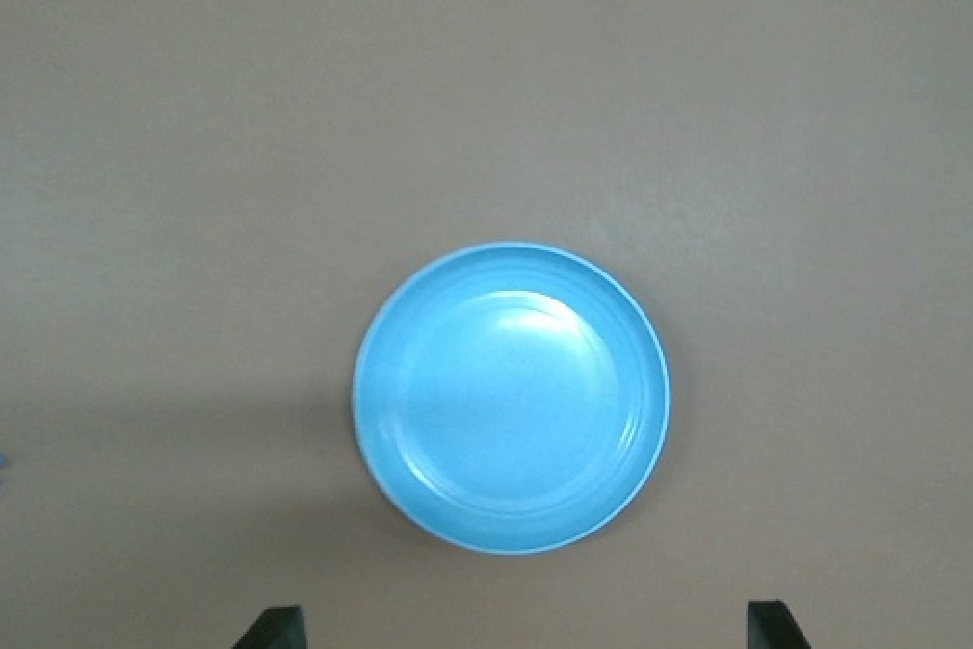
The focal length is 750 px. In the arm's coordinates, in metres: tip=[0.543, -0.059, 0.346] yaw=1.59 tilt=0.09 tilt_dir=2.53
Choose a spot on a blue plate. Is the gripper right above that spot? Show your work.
Blue plate: at (511, 397)
Going straight down, the gripper lands at: (531, 411)
Gap right in the picture ≈ -0.013 m
Gap up in the picture ≈ 0.009 m
Picture right, in the arm's axes = (cos(yaw), sin(yaw)) = (cos(1.59), sin(1.59)) = (-0.019, 1.000)
Picture up, in the arm's axes = (-sin(yaw), cos(yaw)) = (-1.000, -0.019)
Move = gap right × picture right + gap up × picture up = -0.013 × (-0.019, 1.000) + 0.009 × (-1.000, -0.019) = (-0.009, -0.013) m
Target = tip + move = (0.543, -0.059) + (-0.009, -0.013) = (0.534, -0.072) m
Distance to move = √((-0.009)² + (-0.013)²) = 0.016 m
Lined up (within 0.02 m)? 0.016 < 0.02, so yes
